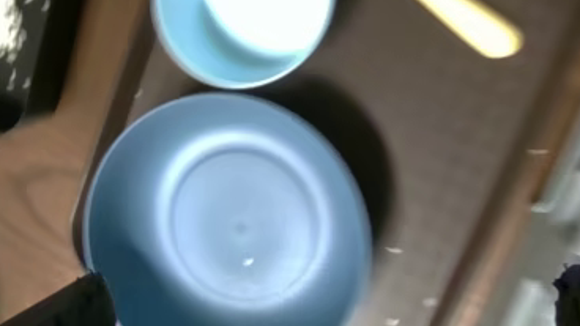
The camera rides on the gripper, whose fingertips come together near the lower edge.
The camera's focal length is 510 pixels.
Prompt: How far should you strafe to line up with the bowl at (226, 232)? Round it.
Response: left by 3 in

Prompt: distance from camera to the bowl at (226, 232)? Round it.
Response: around 15 in

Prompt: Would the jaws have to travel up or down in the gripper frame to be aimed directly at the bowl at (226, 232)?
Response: down

